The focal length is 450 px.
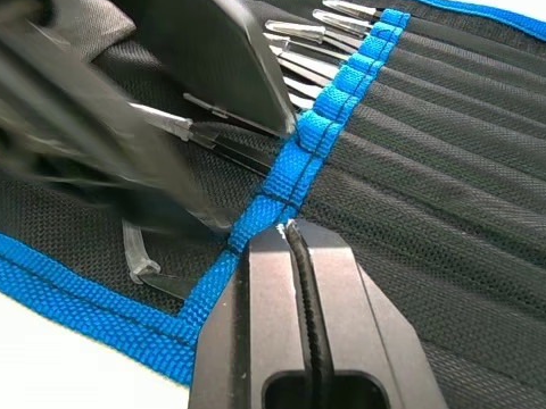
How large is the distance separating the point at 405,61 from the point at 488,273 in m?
0.115

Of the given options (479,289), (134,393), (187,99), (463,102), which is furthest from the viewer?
(463,102)

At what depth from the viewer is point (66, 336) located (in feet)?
0.317

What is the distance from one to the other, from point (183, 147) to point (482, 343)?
9.5cm

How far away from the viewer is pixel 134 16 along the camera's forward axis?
12.2cm

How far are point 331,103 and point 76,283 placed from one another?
102 millimetres

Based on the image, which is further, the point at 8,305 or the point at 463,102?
the point at 463,102

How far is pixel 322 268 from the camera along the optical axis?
0.072 metres

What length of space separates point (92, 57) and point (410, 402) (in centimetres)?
13.5

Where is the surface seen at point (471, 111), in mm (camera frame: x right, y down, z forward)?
(76, -36, 177)

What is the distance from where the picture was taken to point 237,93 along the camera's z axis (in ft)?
0.423

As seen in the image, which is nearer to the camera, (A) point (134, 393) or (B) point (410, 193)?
(A) point (134, 393)

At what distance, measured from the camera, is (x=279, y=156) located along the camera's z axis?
135 millimetres

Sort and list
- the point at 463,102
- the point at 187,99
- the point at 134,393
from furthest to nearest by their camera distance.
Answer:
1. the point at 463,102
2. the point at 187,99
3. the point at 134,393

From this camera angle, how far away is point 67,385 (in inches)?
3.60

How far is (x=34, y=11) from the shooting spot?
0.092m

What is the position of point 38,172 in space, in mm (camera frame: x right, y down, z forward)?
(-49, -7, 89)

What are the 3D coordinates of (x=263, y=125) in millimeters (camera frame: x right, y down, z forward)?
(-3, -24, 135)

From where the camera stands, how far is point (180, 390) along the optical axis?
9.3cm

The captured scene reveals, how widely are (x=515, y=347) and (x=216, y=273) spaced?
71 mm

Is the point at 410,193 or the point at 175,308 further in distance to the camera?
the point at 410,193

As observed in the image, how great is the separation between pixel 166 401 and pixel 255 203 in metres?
0.055

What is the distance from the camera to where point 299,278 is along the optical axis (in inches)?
2.82
